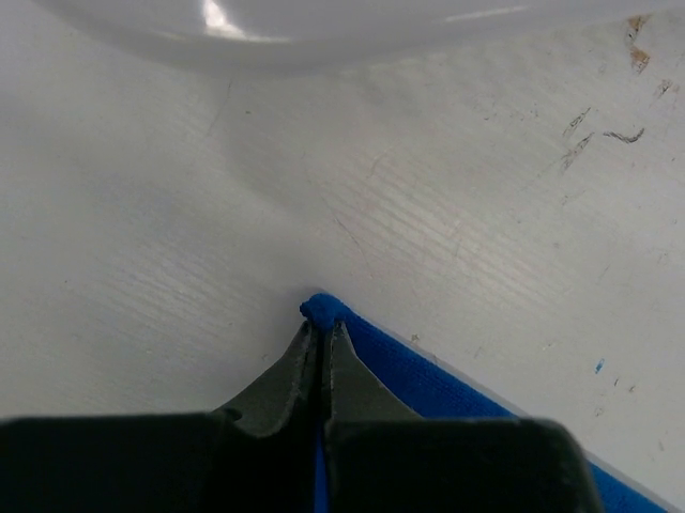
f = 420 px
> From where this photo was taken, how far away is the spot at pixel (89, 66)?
5.3 in
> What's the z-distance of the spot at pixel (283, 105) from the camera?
5.6 in
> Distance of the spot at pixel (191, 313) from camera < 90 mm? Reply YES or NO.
NO
